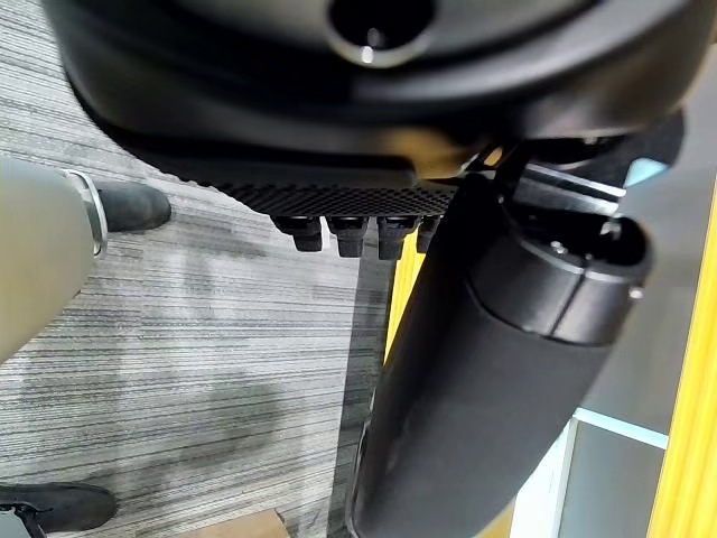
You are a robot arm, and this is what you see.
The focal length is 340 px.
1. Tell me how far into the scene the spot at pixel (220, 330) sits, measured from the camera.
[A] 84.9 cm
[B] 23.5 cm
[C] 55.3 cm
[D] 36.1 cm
C
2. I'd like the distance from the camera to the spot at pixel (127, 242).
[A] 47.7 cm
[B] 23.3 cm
A
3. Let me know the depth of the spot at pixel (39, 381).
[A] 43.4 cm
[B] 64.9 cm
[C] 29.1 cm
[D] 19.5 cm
A
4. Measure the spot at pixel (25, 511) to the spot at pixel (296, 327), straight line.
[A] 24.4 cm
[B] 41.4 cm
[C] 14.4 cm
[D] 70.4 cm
B
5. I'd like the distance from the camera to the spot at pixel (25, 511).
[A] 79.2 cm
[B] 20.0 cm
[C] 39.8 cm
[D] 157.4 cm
C
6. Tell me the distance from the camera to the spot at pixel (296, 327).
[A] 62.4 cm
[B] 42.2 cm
A
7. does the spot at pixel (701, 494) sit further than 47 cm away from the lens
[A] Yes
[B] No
B
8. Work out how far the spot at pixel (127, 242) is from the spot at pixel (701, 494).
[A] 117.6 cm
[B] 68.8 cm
B
